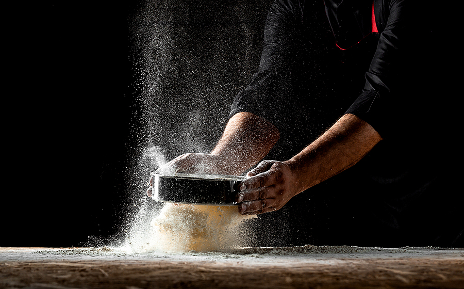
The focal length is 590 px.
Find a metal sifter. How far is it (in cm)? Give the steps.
Location: (196, 189)
Edge pixels: (151, 189), (237, 190)
Apparent span = √((237 − 151)² + (190 − 189)²) = 86 px
Actual span ≈ 18.0 cm
Depth = focal length × actual span / apparent span = 590 × 18.0 / 86 = 123.5 cm
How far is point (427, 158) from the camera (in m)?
1.665
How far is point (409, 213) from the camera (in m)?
1.692
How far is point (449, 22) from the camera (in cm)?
153.1
